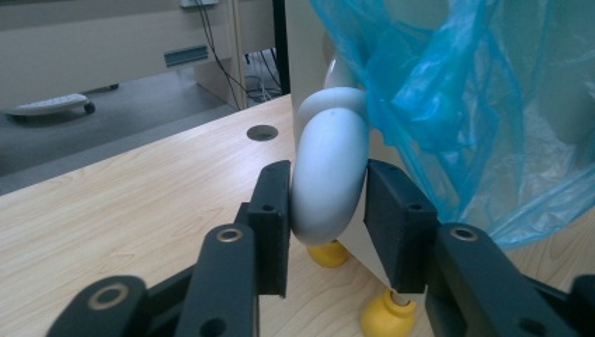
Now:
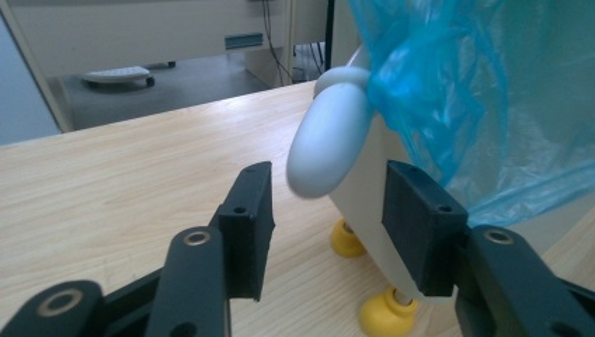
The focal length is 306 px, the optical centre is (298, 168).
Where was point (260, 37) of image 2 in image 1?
[203, 50]
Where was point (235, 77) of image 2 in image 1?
[186, 93]
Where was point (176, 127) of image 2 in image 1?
[59, 202]
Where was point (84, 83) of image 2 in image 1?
[10, 118]
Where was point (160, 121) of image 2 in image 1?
[38, 195]
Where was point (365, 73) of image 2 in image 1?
moved
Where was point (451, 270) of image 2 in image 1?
on the gripper
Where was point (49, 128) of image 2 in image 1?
out of view
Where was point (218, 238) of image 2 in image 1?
on the gripper
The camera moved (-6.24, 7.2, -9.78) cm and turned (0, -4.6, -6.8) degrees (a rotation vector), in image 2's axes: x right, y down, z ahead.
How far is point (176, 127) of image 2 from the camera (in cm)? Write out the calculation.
In image 1: (59, 202)
Lens distortion: small
Without the rotation = (59, 202) rotated by (0, 4.6, 6.8) degrees = (94, 175)
Disparity in x = 94 - 176 = -82 px
Pixels from centre = 94 - 298 = -204 px
Depth = (focal length * move right - pixels from centre * move ahead) / disparity = (306 * (-6.24) - (-204) * (-9.78)) / (-82) = (-1909.44 - 1995.12) / (-82) = -3904.56 / (-82) = 47.6 cm
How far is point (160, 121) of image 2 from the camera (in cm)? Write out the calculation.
In image 1: (38, 195)
Lens distortion: small
Without the rotation = (38, 195) rotated by (0, 4.6, 6.8) degrees = (76, 166)
Disparity in x = 76 - 160 = -84 px
Pixels from centre = 76 - 298 = -222 px
Depth = (focal length * move right - pixels from centre * move ahead) / disparity = (306 * (-6.24) - (-222) * (-9.78)) / (-84) = (-1909.44 - 2171.16) / (-84) = -4080.6 / (-84) = 48.6 cm
